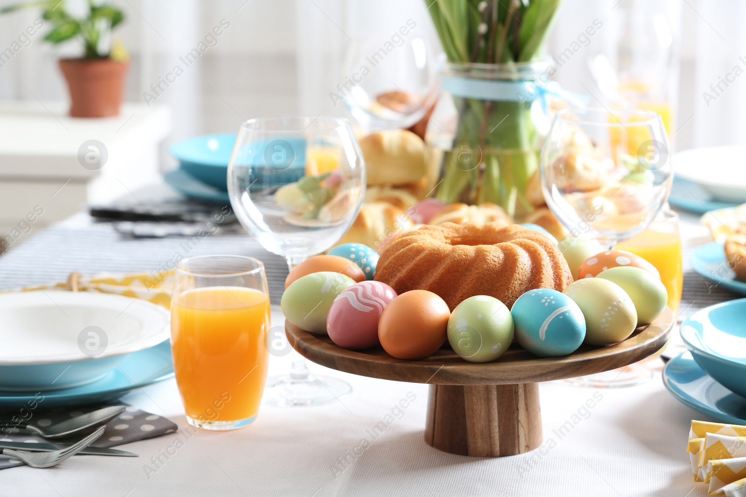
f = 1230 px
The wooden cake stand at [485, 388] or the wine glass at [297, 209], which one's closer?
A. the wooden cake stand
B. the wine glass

A. the wooden cake stand

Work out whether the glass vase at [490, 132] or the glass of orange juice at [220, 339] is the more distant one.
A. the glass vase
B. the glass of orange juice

A. the glass vase

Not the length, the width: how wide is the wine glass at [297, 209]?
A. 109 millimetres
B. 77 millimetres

A. 109 millimetres

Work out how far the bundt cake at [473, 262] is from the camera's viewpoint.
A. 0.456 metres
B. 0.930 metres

B. 0.930 metres

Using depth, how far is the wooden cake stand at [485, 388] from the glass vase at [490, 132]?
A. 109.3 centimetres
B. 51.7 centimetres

B. 51.7 centimetres

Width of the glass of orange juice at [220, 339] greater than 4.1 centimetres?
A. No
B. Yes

B. Yes

